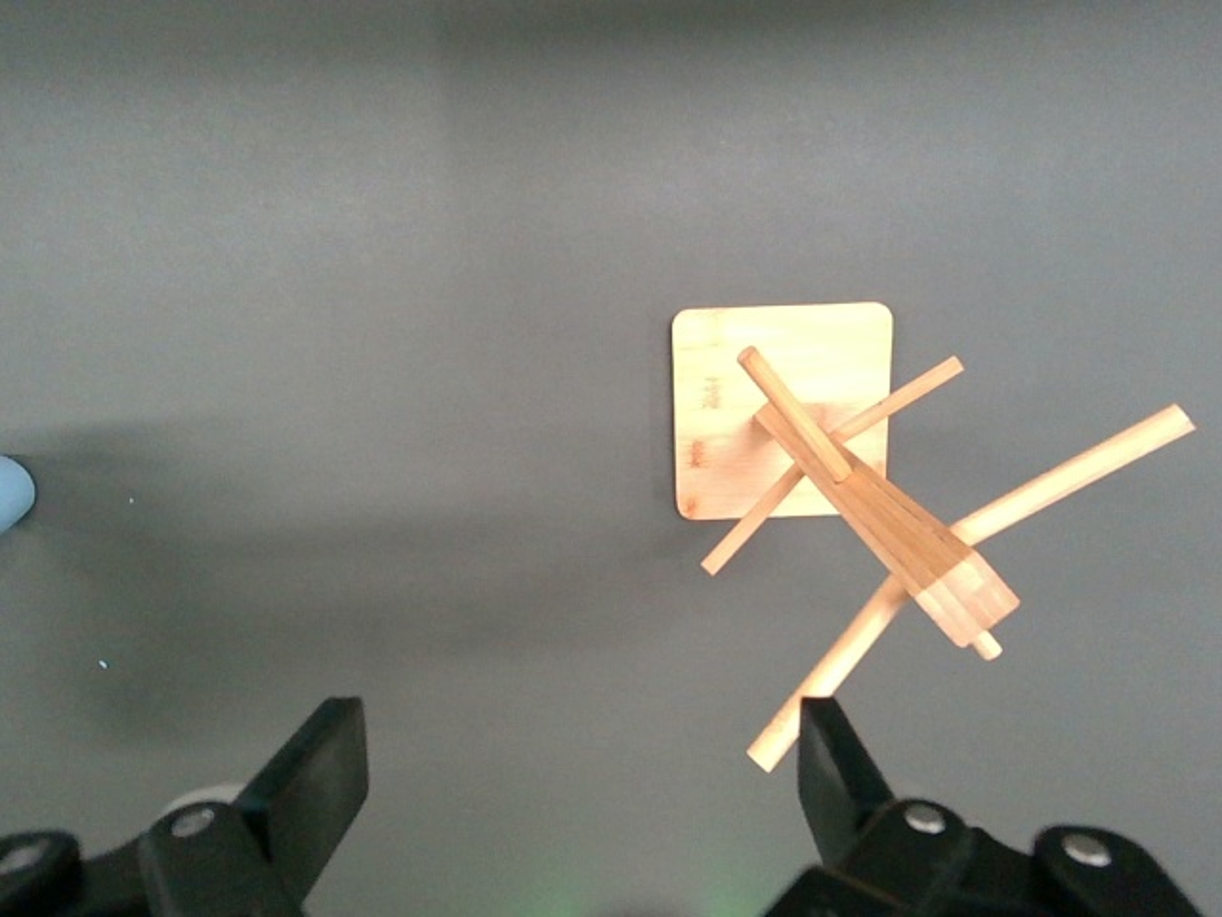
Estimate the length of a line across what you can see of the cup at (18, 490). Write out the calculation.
Actual size ≈ 4.8 cm
Endpoints: (18, 461), (18, 522)
Size in pixels = 522 − 461 = 61 px
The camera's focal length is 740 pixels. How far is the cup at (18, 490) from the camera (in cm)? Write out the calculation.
Distance from the camera = focal length × actual size / size in pixels = 740 × 4.8 / 61 = 58.2 cm
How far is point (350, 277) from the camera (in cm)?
54.9
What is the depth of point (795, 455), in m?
0.410
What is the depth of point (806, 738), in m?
0.143
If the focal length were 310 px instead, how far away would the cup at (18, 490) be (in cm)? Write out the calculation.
Distance from the camera = focal length × actual size / size in pixels = 310 × 4.8 / 61 = 24.4 cm
